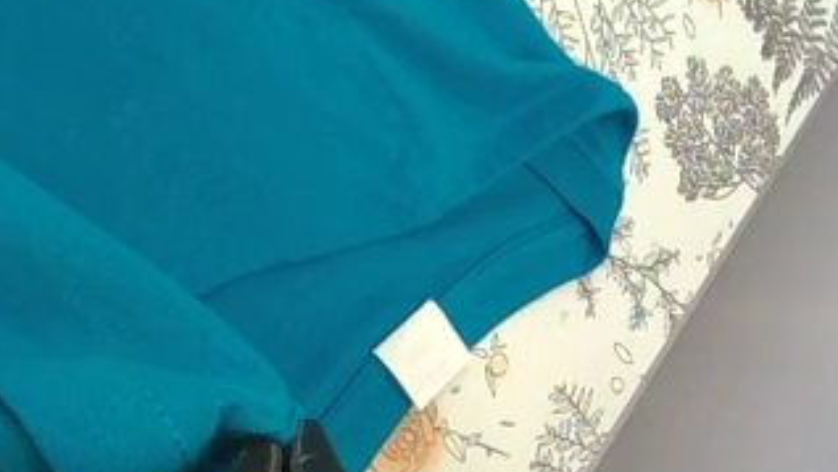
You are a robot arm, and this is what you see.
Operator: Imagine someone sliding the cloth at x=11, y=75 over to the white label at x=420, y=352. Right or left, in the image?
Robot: right
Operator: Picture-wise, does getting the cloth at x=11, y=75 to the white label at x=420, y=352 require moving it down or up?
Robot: down
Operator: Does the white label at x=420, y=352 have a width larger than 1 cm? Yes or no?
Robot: yes
